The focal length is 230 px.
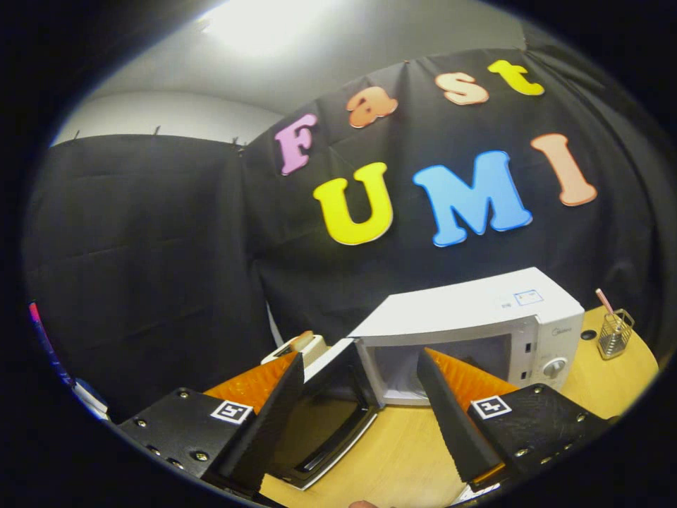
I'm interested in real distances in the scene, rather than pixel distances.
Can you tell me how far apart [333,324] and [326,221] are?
0.503 m

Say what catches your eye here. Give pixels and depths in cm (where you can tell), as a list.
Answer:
- small dark disc [588,335]
- wooden table [396,458]
- white microwave [467,310]: 34.6 cm

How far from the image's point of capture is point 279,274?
1082 millimetres

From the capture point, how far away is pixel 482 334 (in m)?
0.273

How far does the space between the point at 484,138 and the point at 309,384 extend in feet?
2.989

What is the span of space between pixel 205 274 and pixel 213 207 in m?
0.383

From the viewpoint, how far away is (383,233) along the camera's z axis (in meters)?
0.817

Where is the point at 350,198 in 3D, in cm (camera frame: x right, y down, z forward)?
(4.3, -25.0, 88.4)

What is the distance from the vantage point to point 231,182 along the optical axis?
1.134 metres

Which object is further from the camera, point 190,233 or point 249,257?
point 249,257

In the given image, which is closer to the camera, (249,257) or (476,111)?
(476,111)

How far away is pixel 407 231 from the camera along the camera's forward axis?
766 mm

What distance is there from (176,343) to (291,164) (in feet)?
3.491

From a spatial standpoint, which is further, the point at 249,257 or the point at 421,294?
the point at 249,257

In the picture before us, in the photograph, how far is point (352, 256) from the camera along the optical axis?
886mm

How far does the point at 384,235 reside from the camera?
0.813m

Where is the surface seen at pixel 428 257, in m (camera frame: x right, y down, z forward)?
(0.300, 0.013, 0.733)

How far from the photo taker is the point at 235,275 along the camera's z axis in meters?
1.030
